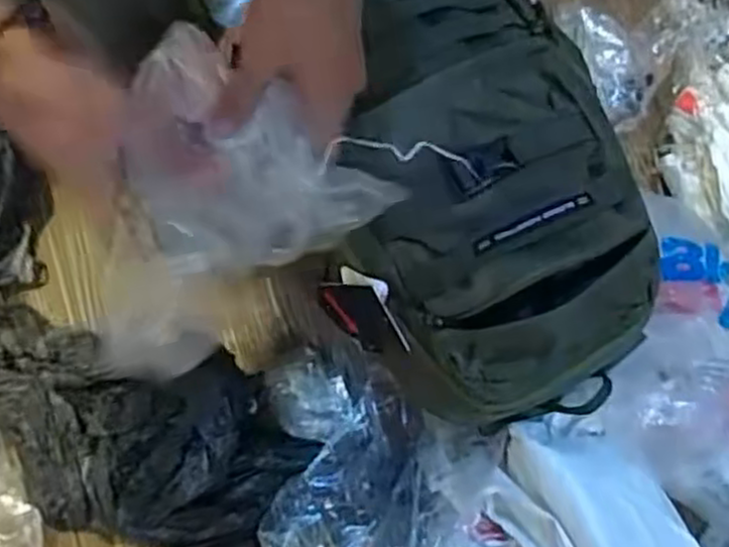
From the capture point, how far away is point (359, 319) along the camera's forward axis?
66.2 centimetres

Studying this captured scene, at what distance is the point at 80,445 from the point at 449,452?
0.361 metres

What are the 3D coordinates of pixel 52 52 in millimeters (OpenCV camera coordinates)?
(-142, -102, 368)

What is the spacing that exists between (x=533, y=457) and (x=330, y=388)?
229mm

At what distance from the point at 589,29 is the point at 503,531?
518 millimetres

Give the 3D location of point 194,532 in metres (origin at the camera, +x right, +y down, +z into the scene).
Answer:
(-0.162, 0.251, 0.751)

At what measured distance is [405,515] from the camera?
2.241 feet

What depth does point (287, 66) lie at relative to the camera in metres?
0.416

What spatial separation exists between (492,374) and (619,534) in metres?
0.182

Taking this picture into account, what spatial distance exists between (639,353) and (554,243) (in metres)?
0.225

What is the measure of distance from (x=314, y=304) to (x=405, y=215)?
0.968ft

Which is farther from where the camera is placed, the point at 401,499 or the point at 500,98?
the point at 401,499

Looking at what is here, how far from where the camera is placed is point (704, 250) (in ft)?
2.328

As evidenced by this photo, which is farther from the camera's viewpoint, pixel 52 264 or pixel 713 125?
pixel 52 264

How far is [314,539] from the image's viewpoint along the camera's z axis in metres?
0.656

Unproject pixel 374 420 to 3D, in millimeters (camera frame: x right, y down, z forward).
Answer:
(12, 145, 746)

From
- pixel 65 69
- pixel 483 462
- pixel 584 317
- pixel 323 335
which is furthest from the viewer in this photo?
pixel 323 335

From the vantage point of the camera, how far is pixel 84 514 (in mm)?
747

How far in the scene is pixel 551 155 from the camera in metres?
0.574

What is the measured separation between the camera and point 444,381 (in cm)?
59.2

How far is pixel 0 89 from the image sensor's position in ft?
1.191

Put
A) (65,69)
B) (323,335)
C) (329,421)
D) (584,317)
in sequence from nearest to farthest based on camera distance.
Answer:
1. (65,69)
2. (584,317)
3. (329,421)
4. (323,335)

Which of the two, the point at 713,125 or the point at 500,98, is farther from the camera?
the point at 713,125
